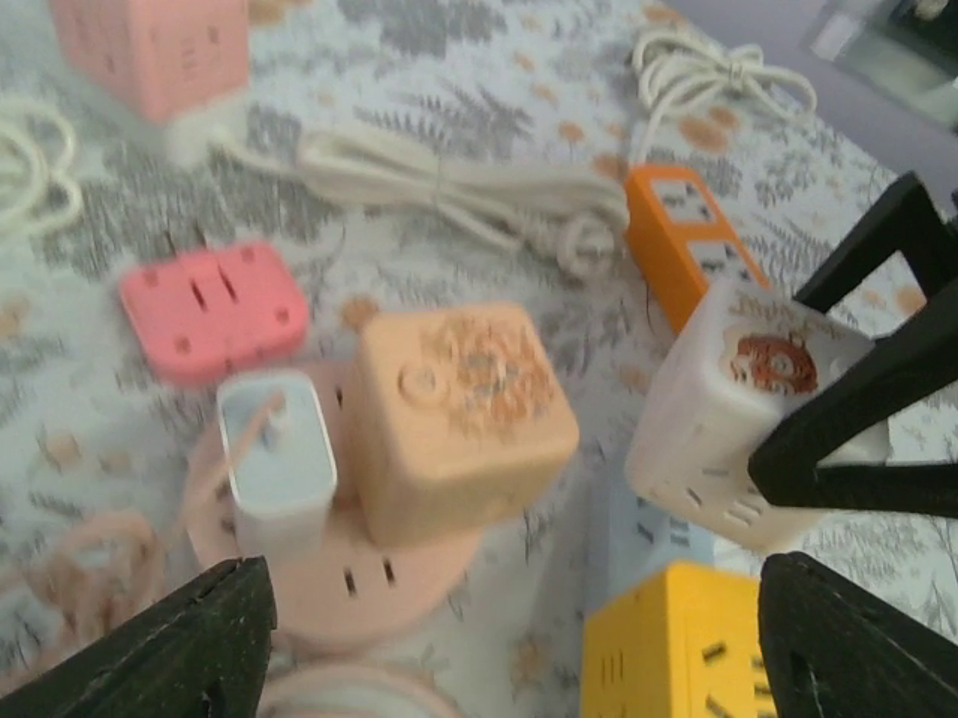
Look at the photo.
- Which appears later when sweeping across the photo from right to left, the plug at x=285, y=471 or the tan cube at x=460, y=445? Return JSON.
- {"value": "the plug"}
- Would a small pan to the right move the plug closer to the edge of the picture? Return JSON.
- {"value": "yes"}
